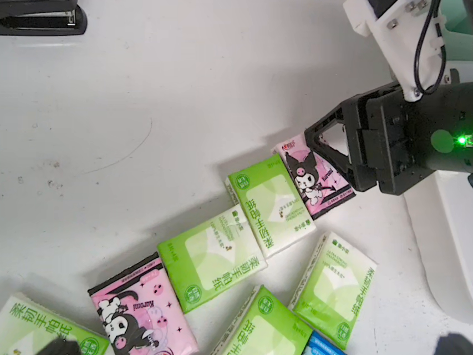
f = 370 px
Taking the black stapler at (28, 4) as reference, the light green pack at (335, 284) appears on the right side in the photo.
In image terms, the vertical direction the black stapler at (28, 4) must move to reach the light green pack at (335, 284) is down.
